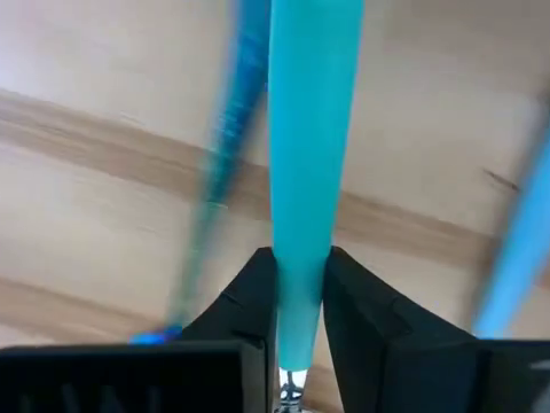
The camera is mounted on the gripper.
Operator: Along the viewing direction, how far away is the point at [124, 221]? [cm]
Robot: 14.3
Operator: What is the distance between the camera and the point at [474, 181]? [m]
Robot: 0.122
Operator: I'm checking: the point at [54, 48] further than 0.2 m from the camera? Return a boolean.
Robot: false
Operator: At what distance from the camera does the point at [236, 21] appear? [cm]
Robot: 11.7
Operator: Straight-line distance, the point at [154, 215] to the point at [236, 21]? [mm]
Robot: 74
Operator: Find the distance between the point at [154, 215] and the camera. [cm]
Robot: 14.0
